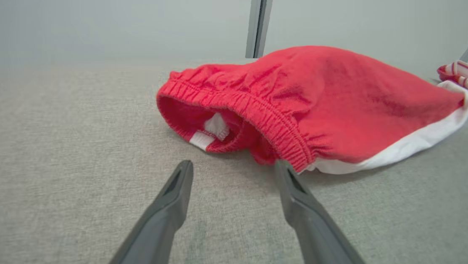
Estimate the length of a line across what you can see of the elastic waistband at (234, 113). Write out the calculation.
Actual span ≈ 11.4 cm
Edges: (166, 82), (307, 147)
Span in pixels = √((307 − 166)² + (147 − 82)²) = 155 px
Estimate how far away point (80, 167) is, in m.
0.16
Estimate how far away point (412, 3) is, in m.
0.66
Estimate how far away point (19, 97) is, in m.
0.23
